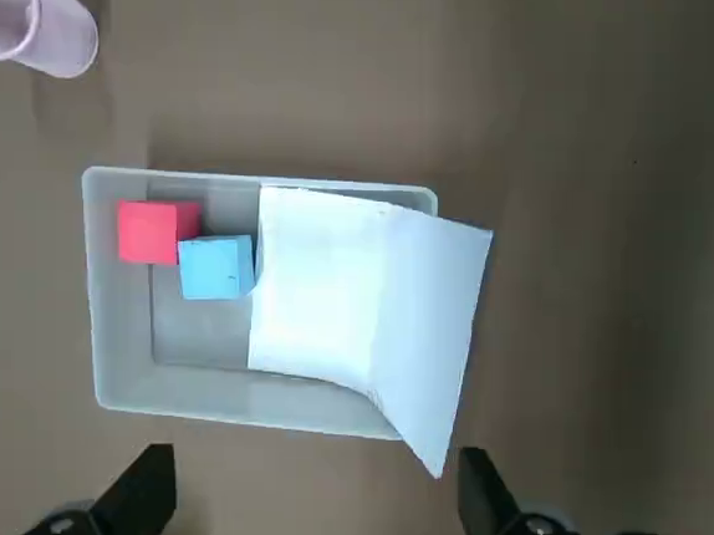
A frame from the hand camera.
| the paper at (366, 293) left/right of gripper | right |
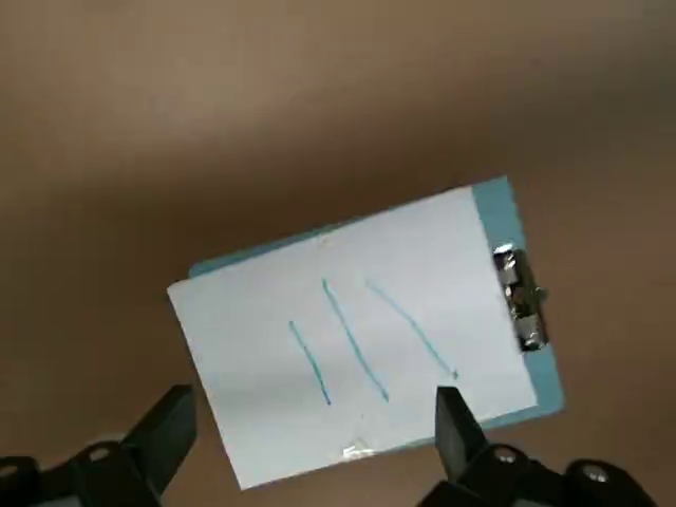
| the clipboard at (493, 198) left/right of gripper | right |
